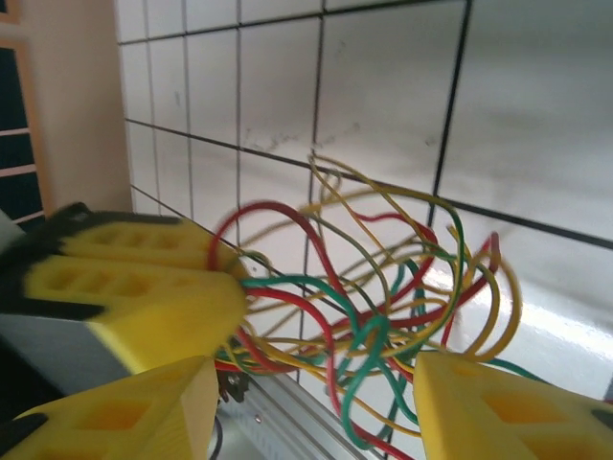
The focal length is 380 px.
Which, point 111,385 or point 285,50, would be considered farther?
point 285,50

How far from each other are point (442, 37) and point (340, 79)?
0.233 feet

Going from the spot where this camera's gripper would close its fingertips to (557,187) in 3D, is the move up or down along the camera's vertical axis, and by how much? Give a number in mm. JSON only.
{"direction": "up", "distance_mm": 55}

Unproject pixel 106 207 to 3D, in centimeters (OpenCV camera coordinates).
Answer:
(-34.4, -4.6, 64.9)

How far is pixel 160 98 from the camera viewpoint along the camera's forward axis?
45.0 cm

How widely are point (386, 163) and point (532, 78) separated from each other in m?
0.086

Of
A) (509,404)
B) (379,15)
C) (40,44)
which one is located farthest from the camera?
(40,44)

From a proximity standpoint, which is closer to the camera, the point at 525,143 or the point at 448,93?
the point at 525,143

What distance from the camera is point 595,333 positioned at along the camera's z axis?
16.4 cm

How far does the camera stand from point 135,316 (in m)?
0.097

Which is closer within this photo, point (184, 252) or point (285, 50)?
point (184, 252)

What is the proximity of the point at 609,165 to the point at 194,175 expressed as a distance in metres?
0.367

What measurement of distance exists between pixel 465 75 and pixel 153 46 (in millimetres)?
389

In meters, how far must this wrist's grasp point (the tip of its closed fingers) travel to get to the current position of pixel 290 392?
0.288

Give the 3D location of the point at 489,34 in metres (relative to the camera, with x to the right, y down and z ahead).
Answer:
(0.085, -0.092, 0.173)

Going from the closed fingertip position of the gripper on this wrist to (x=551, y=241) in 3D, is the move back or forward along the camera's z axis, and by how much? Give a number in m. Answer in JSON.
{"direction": "forward", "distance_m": 0.077}

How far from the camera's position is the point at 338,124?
0.251 metres

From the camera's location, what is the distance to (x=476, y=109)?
18.4 centimetres

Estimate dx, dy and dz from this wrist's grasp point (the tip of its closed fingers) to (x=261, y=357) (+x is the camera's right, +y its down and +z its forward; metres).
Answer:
(-0.017, 0.009, 0.039)

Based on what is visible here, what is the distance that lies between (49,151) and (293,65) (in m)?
0.488

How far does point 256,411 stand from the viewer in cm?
41.6

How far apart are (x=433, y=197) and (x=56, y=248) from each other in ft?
0.582

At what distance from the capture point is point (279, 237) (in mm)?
325

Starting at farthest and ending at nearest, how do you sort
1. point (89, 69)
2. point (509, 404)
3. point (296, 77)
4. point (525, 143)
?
point (89, 69)
point (296, 77)
point (525, 143)
point (509, 404)

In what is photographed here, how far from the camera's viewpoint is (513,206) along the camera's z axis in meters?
0.179

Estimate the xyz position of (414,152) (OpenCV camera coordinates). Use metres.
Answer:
(0.061, -0.046, 0.214)

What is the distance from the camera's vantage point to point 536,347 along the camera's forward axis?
184 millimetres
